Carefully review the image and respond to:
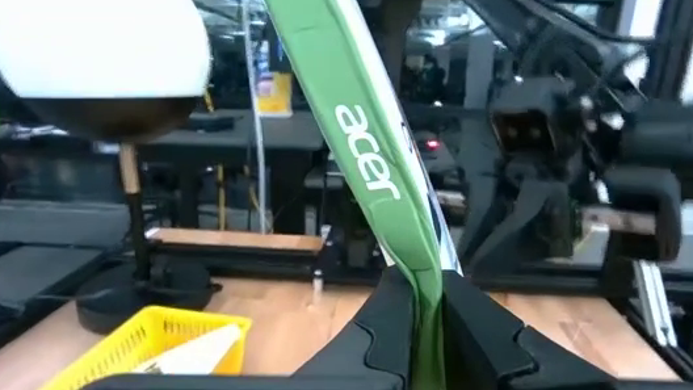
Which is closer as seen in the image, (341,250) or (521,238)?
(521,238)

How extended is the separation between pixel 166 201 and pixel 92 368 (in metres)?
2.87

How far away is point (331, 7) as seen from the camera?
8.1cm

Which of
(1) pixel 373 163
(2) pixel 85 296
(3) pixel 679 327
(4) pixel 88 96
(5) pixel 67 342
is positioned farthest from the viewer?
(3) pixel 679 327

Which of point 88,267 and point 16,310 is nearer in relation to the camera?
point 16,310

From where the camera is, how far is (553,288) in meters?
0.58

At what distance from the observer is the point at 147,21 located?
42.9 cm

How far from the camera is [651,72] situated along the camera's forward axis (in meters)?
0.49

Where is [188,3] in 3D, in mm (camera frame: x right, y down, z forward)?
(-166, -201, 463)

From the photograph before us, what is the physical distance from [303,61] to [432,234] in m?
0.04

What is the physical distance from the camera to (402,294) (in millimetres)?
85

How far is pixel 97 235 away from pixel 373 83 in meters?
3.38

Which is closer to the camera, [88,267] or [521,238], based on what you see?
[521,238]

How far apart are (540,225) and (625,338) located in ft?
1.08

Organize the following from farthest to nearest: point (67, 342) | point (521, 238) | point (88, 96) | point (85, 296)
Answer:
point (85, 296) → point (67, 342) → point (88, 96) → point (521, 238)

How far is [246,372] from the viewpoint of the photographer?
16.60 inches

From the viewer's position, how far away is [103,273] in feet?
1.84

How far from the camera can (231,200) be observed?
251.4 cm

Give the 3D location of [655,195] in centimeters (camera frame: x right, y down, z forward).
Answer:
(18.4, 0.0, 24.1)

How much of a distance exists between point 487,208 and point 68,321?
49.3 centimetres

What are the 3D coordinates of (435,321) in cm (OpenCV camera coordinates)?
(1.9, 2.7, 8.8)

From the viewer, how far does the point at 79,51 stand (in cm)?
41.0

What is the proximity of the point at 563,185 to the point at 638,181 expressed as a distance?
4.4 centimetres
